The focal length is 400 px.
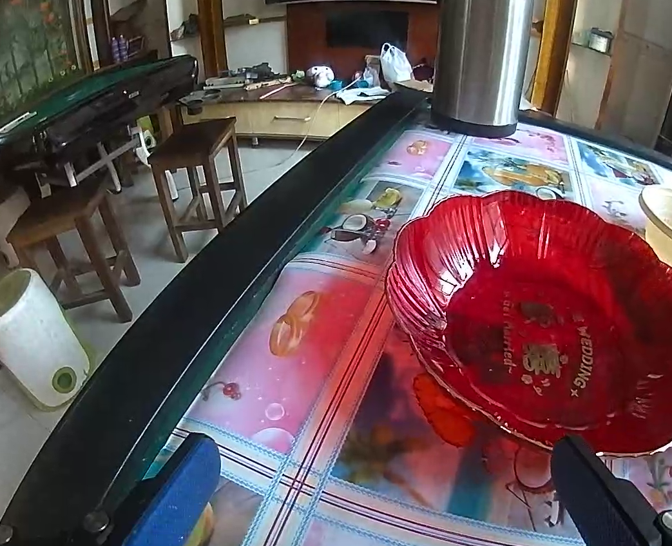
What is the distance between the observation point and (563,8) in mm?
1495

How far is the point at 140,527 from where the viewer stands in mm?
61

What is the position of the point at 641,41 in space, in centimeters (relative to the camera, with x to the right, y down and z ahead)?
(158.4, -136.6, 142.2)

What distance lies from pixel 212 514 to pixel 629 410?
21.1 centimetres

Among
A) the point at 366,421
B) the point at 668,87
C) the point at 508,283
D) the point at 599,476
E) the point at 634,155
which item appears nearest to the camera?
the point at 599,476

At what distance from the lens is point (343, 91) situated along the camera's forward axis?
2075mm

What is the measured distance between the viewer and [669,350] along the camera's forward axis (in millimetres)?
166

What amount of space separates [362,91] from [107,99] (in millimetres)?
1346

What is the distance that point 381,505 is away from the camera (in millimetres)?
148

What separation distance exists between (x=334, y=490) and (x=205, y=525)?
0.061m

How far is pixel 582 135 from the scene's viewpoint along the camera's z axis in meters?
0.513

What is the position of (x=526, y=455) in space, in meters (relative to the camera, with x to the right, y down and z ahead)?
(0.090, 0.086, 0.160)

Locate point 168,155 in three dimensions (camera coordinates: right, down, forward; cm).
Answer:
(-58.9, -41.8, 126.5)

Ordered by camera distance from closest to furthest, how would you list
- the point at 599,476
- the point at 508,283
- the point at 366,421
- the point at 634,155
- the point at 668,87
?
the point at 599,476, the point at 366,421, the point at 508,283, the point at 634,155, the point at 668,87

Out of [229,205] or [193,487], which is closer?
[193,487]

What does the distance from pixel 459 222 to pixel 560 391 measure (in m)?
0.120

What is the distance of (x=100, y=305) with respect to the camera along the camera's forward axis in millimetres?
1318

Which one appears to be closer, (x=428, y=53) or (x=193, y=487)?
(x=193, y=487)

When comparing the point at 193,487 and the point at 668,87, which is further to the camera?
the point at 668,87

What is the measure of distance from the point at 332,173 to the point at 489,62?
26.0cm

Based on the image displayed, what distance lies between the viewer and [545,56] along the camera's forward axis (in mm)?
1713

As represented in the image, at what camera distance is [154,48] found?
2.529 meters

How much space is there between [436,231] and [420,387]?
0.307 feet
